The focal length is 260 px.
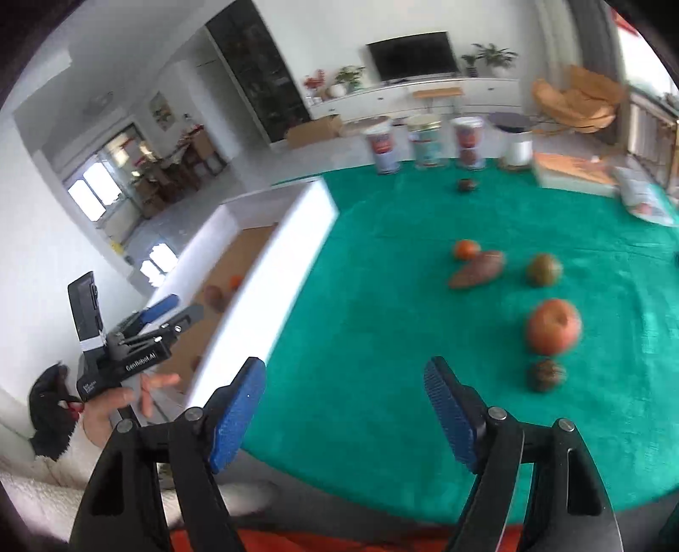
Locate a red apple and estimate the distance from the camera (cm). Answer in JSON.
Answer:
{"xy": [552, 326], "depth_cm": 21.3}

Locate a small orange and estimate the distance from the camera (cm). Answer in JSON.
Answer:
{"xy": [466, 249], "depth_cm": 35.8}

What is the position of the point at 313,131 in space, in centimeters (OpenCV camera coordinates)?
(-33.1, -177.6, 251.1)

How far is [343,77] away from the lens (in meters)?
2.209

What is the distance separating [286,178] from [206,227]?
1.889 metres

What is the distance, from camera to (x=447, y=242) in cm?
40.5

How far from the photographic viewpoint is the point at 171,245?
8.019ft

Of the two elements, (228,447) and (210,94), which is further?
(210,94)

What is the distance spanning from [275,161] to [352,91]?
4.056 ft

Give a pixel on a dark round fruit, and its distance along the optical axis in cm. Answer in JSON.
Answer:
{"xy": [546, 374], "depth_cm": 21.1}

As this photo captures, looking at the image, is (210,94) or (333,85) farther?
(210,94)

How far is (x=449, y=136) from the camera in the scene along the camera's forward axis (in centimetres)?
175.5

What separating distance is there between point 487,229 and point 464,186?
0.122m

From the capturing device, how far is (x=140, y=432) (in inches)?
2.54

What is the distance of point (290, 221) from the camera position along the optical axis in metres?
0.427

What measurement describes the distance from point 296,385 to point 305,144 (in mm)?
3007

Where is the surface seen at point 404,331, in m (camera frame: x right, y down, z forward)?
(0.080, 0.052, 0.338)

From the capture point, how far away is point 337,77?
2.246 metres

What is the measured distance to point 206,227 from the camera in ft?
1.877

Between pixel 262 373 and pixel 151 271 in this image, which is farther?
pixel 151 271

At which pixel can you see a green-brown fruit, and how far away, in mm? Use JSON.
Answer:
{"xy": [544, 270], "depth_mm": 271}
